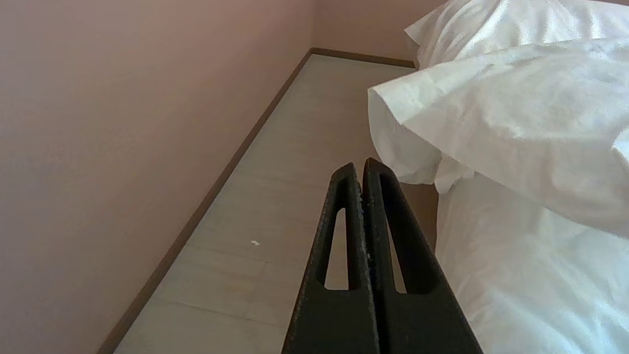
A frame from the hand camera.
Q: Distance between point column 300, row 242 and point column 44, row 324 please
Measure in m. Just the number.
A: 0.683
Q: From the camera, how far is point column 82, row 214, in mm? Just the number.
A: 766
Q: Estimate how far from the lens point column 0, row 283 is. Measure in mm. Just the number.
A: 616
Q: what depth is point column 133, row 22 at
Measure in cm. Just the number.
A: 81.5
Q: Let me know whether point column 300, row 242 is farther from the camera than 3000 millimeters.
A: No.
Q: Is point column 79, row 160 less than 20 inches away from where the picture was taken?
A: No.
